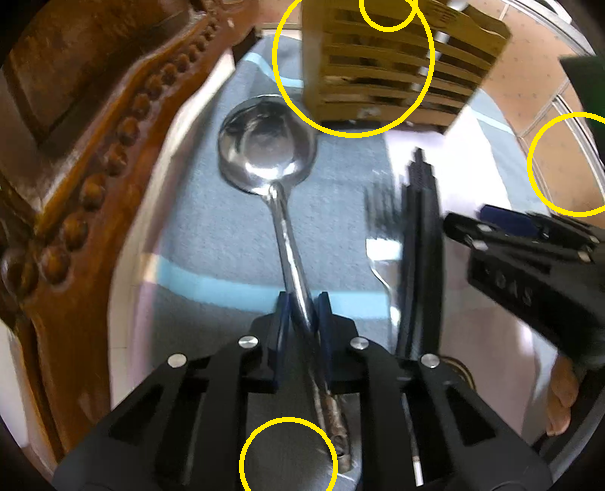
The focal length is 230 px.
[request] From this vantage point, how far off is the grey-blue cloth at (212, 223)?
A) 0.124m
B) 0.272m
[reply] A)
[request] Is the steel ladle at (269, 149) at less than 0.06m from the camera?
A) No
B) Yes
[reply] A)
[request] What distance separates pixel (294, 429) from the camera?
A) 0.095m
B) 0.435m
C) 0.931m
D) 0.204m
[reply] A)
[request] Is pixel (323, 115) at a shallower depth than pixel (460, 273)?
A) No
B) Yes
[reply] A)
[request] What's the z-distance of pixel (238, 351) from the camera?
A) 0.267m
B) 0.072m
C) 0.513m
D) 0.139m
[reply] B)
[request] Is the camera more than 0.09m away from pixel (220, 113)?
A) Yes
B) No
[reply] A)
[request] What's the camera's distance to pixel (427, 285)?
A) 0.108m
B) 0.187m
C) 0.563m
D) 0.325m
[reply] A)
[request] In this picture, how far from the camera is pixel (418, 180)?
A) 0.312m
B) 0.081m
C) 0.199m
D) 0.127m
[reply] D)
